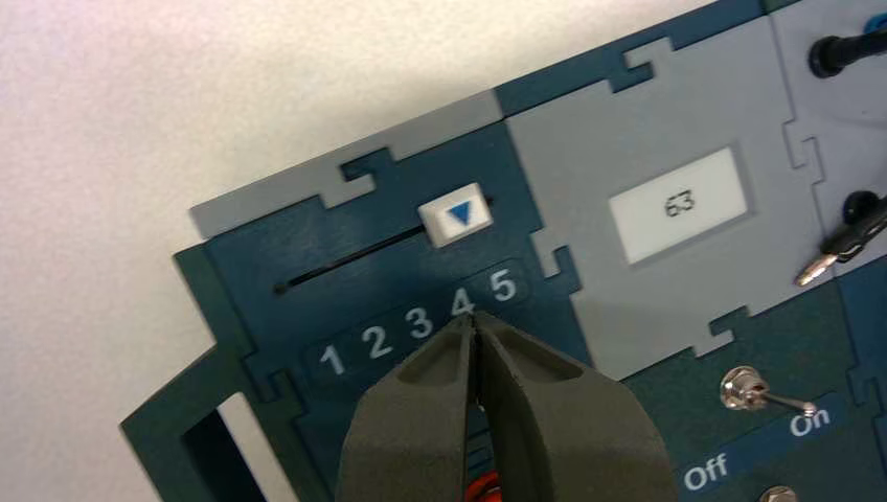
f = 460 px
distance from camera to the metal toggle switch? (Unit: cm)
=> 16.4cm.
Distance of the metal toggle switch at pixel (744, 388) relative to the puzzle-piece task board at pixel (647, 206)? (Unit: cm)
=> 7.7cm.
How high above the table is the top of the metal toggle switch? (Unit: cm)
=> 10.7cm.
